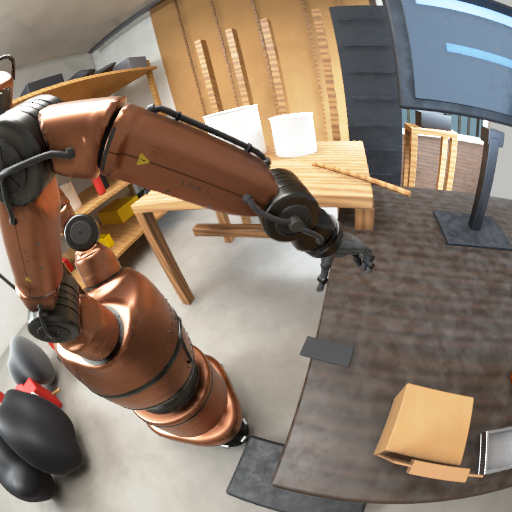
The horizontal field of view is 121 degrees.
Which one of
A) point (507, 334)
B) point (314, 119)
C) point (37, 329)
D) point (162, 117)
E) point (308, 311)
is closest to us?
point (162, 117)

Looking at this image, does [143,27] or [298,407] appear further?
[143,27]

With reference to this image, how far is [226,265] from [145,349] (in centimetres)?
162.4

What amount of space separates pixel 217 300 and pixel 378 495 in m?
1.654

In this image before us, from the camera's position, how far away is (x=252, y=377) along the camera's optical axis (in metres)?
1.268

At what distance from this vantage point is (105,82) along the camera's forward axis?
1812mm

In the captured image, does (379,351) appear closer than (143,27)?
Yes

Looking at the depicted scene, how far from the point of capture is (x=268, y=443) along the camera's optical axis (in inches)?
30.90

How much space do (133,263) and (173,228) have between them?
2.341 ft

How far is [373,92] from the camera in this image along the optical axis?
132.5cm

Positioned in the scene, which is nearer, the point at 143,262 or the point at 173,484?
the point at 173,484

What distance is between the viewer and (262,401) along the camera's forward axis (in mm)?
1140

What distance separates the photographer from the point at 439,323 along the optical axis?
1.697ft

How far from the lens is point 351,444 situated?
0.364 meters

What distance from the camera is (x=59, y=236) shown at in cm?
24.7

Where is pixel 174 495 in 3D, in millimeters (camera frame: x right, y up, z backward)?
(-411, -1209, -739)

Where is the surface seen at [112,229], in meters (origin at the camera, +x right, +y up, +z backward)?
(-1.824, 0.337, -2.692)

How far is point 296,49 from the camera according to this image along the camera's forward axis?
5.864 feet

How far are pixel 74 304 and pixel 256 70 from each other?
2714mm

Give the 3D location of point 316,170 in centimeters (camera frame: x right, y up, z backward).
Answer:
(29.3, 41.4, -109.6)

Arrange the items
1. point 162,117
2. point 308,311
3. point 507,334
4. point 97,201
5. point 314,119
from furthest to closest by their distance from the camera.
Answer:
point 314,119 → point 97,201 → point 308,311 → point 507,334 → point 162,117

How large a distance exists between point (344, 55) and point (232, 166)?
1798 mm

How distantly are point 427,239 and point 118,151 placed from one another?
1005 mm
